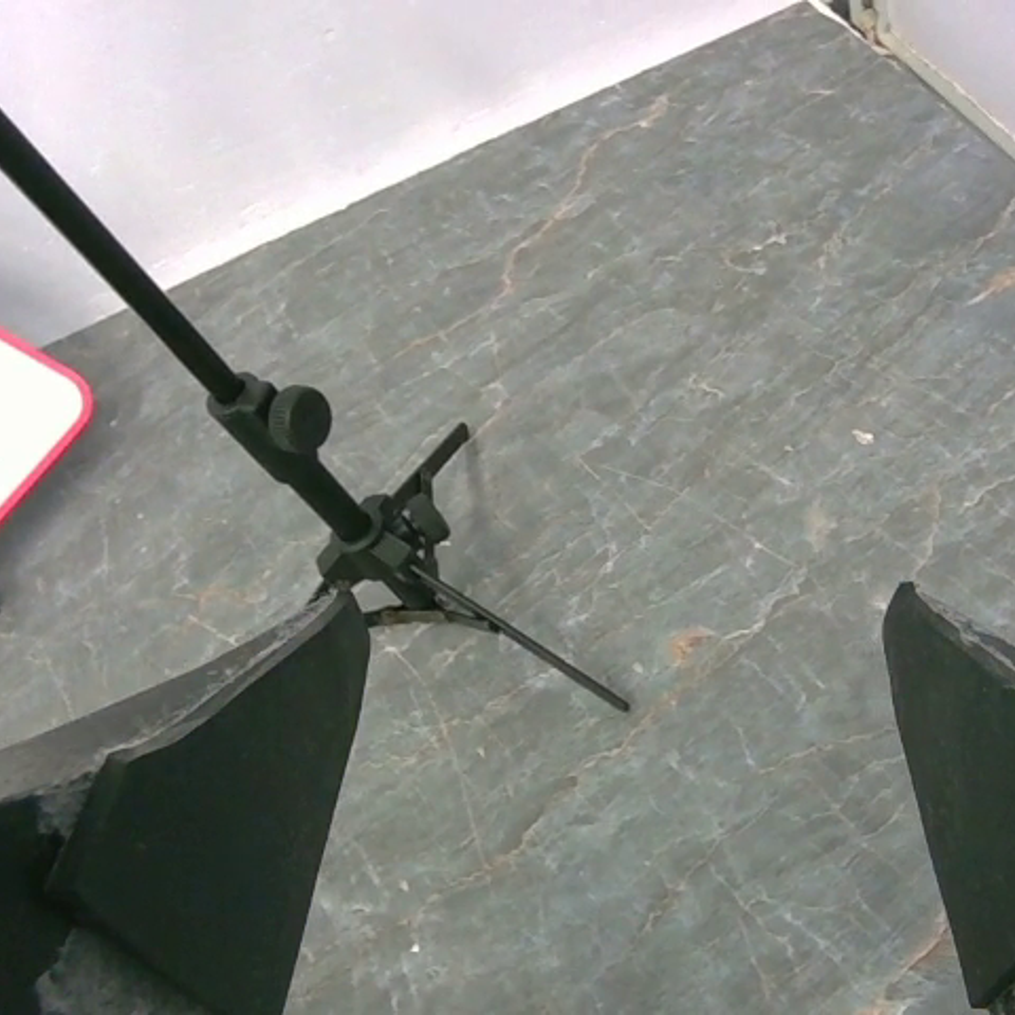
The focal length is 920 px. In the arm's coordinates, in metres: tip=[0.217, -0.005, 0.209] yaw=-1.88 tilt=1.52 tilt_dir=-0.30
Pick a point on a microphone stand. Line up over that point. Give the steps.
Microphone stand: at (254, 407)
Where the gripper would land: (797, 900)
Offset right in the picture ≈ -0.138 m
Offset up in the picture ≈ 0.123 m
Picture right, in the arm's axes = (cos(yaw), sin(yaw)) = (cos(-1.88), sin(-1.88)) = (-0.304, -0.953)
Picture up, in the arm's axes = (-sin(yaw), cos(yaw)) = (0.953, -0.304)
Move = offset right × picture right + offset up × picture up = -0.138 × (-0.304, -0.953) + 0.123 × (0.953, -0.304) = (0.159, 0.094) m
New position = tip + move = (0.217, -0.005) + (0.159, 0.094) = (0.376, 0.089) m
Distance to move = √(0.159² + 0.094²) = 0.185 m
Lined up to begin with (within 0.02 m)? 0.185 ≥ 0.02, so no
